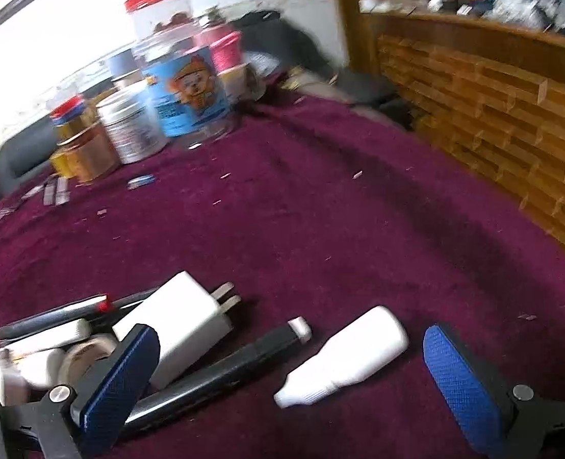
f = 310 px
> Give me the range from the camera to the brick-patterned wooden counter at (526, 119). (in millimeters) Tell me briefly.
546 mm.
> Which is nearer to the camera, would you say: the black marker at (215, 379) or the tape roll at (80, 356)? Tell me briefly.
The black marker is closer.
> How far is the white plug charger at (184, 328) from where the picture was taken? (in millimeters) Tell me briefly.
About 155 mm.
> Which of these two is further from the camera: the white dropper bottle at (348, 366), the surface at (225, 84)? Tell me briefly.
The surface at (225, 84) is more distant.
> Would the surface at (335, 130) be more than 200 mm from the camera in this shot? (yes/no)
yes
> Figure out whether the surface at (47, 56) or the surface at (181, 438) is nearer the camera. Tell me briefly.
Going with the surface at (181, 438).
